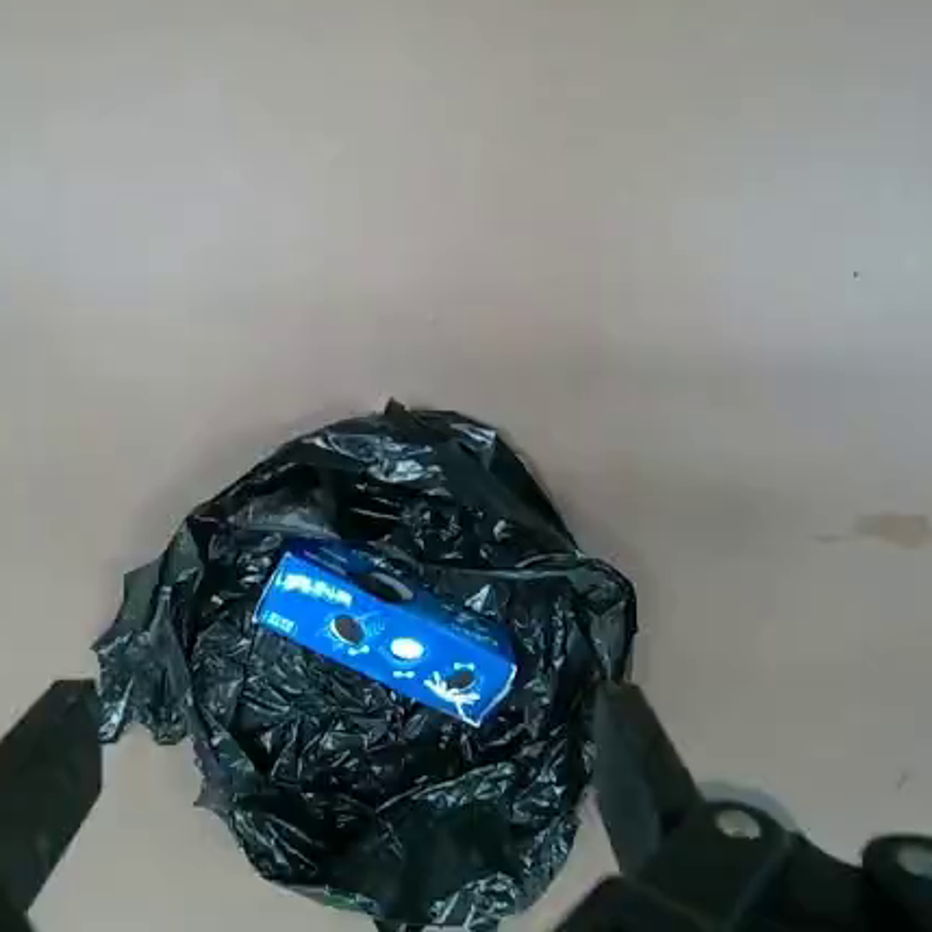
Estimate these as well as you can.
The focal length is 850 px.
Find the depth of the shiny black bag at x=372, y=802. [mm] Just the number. 636
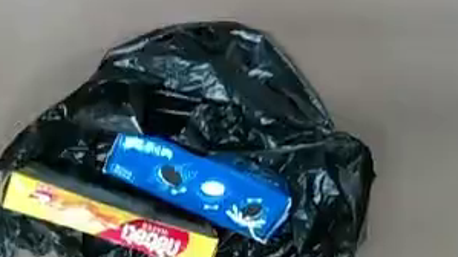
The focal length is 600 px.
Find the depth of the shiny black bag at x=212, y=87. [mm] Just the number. 512
